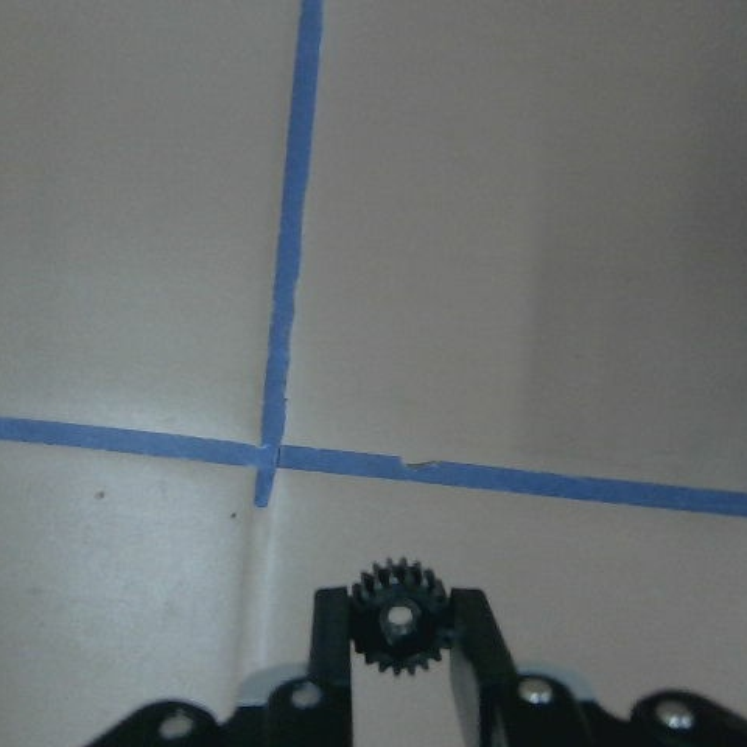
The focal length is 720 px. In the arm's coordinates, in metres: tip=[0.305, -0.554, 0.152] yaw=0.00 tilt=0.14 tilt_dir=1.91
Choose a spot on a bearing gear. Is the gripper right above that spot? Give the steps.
Bearing gear: at (399, 603)
Going straight down, the gripper lands at: (391, 517)
Error right in the image ≈ 0.000 m
Error up in the image ≈ 0.012 m (measured in the arm's xy plane; from this camera angle, the point appears below the landing spot)
Image right, in the arm's axes = (cos(yaw), sin(yaw)) = (cos(0.00), sin(0.00)) = (1.000, 0.000)
Image up, in the arm's axes = (-sin(yaw), cos(yaw)) = (0.000, 1.000)
Move = error right · image right + error up · image up = 0.000 · (1.000, 0.000) + 0.012 · (0.000, 1.000) = (0.000, 0.012) m
New position = tip + move = (0.305, -0.554) + (0.000, 0.012) = (0.305, -0.542) m
Distance to move = √(0.000² + 0.012²) = 0.012 m
Lined up (within 0.02 m)? 0.012 < 0.02, so yes
